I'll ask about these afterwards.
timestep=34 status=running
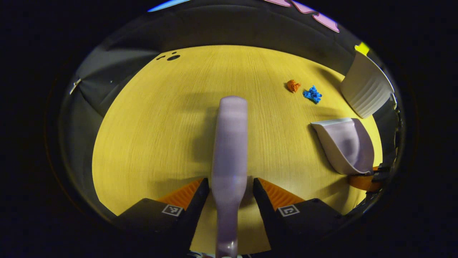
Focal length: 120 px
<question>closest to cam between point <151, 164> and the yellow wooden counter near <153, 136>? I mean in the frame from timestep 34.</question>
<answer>point <151, 164></answer>
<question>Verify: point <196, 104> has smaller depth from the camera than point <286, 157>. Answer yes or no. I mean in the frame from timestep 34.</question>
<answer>no</answer>
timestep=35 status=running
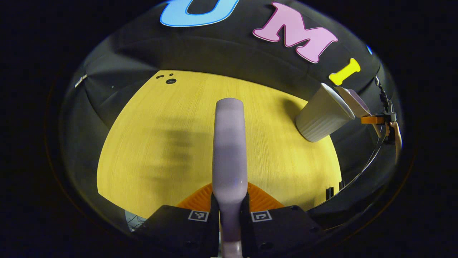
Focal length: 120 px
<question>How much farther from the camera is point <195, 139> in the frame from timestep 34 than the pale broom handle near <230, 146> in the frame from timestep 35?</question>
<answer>5 centimetres</answer>
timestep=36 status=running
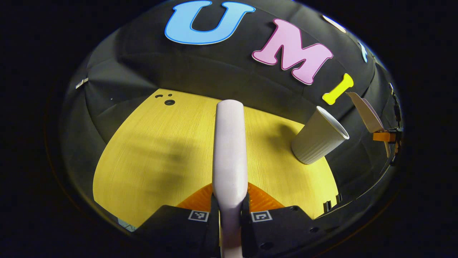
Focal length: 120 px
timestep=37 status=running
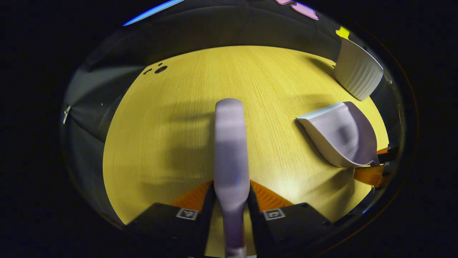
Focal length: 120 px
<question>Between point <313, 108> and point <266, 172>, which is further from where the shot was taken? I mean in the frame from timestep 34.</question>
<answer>point <313, 108></answer>
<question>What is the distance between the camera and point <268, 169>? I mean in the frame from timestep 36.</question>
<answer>39 centimetres</answer>
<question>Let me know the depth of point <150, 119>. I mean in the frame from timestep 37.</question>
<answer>23 centimetres</answer>
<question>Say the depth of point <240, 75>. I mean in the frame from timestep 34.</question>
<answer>24 centimetres</answer>
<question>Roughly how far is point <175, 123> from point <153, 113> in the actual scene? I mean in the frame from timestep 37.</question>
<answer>8 centimetres</answer>
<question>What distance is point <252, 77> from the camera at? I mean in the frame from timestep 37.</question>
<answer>25 centimetres</answer>
